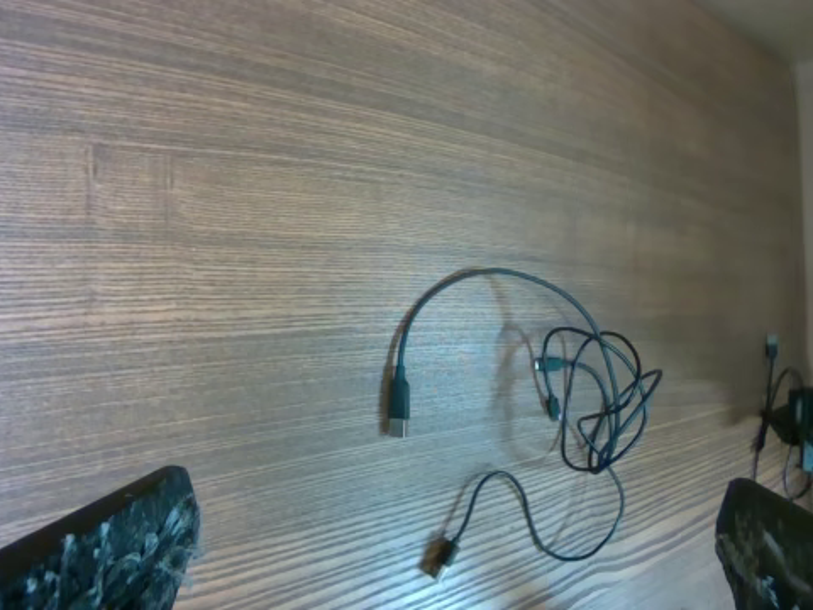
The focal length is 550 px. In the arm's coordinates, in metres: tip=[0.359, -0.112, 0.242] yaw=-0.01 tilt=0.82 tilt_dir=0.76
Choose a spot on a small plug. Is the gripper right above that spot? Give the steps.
Small plug: pixel (398, 388)
Going straight down, the gripper lands at: (173, 396)
Offset right in the picture: about 0.141 m
Offset up in the picture: about 0.000 m
Picture right, in the arm's axes = (cos(yaw), sin(yaw)) = (cos(-0.01), sin(-0.01)) = (1.000, -0.010)
Picture up, in the arm's axes = (-sin(yaw), cos(yaw)) = (0.010, 1.000)
Move = offset right * picture right + offset up * picture up = 0.141 * (1.000, -0.010) + 0.000 * (0.010, 1.000) = (0.141, -0.001) m
Goal = tip + move = (0.359, -0.112) + (0.141, -0.001) = (0.500, -0.113) m
Length of the move = sqrt(0.141^2 + (-0.001)^2) = 0.141 m
Lined up (within 0.02 m)? 0.141 >= 0.02, so no
